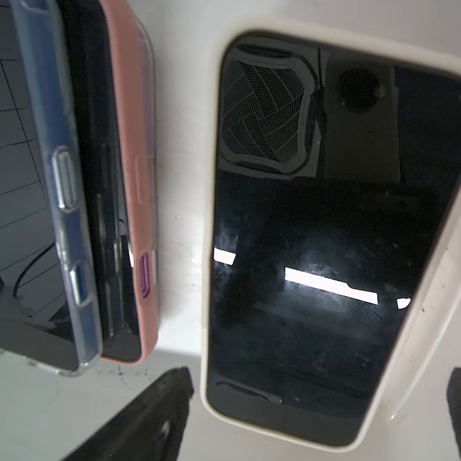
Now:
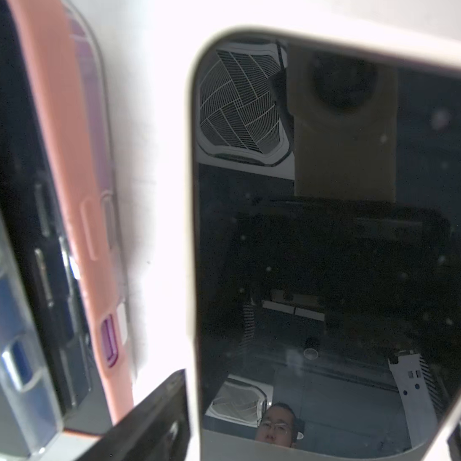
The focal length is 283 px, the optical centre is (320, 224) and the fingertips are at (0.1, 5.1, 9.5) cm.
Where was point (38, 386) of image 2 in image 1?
[90, 306]
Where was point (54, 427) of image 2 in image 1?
[96, 347]
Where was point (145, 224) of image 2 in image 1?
[175, 186]
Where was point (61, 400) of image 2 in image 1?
[103, 326]
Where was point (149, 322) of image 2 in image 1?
[173, 271]
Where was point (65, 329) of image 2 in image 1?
[111, 265]
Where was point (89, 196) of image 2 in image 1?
[140, 154]
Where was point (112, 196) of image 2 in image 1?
[153, 161]
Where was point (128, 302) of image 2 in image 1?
[158, 251]
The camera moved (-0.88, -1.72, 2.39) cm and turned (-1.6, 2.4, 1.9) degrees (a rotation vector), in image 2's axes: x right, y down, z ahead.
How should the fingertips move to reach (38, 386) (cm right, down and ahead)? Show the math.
In image 1: (90, 306)
Lens distortion: small
With the camera's turn undone = (90, 306) rotated by (1.6, -2.4, -1.9) degrees = (74, 308)
Parallax in y = 308 − 386 = -78 px
Pixels from centre = 308 − 224 = 84 px
Depth = (focal length × move down − pixels from centre × move ahead) / parallax = (283 × (-1.72) − 84 × 2.39) / (-78) = (-486.76 − 200.76) / (-78) = -687.52 / (-78) = 8.8 cm
Right of the camera ≈ -8.8 cm
Down from the camera ≈ 4.7 cm
Offset = (right, down, depth) − fingertips = (-8.8, 4.7, 8.8) − (0.1, 5.1, 9.5) = (-8.9, -0.4, -0.7) cm
Would closing now pinch that exact spot? no
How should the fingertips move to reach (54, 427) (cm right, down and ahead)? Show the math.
In image 1: (96, 347)
Lens distortion: small
With the camera's turn undone = (96, 347) rotated by (1.6, -2.4, -1.9) degrees = (83, 349)
Parallax in y = 349 − 427 = -78 px
Pixels from centre = 349 − 224 = 125 px
Depth = (focal length × move down − pixels from centre × move ahead) / parallax = (283 × (-1.72) − 125 × 2.39) / (-78) = (-486.76 − 298.75) / (-78) = -785.51 / (-78) = 10.1 cm
Right of the camera ≈ -9.5 cm
Down from the camera ≈ 6.8 cm
Offset = (right, down, depth) − fingertips = (-9.5, 6.8, 10.1) − (0.1, 5.1, 9.5) = (-9.6, 1.7, 0.6) cm
Would closing now pinch that exact spot? no
